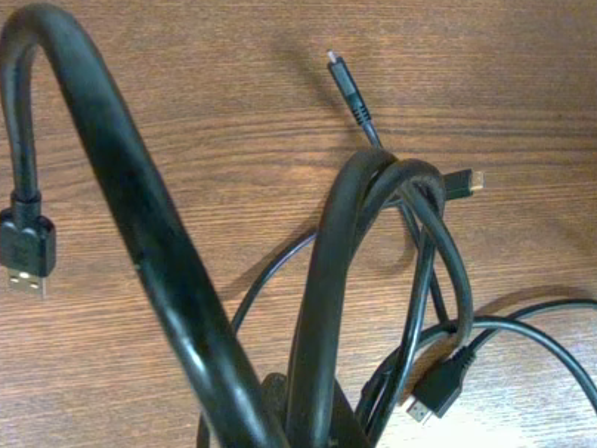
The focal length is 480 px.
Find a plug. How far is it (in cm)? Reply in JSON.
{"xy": [438, 389], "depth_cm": 28.0}
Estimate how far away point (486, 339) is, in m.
0.293
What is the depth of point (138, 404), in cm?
25.7
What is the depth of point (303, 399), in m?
0.074
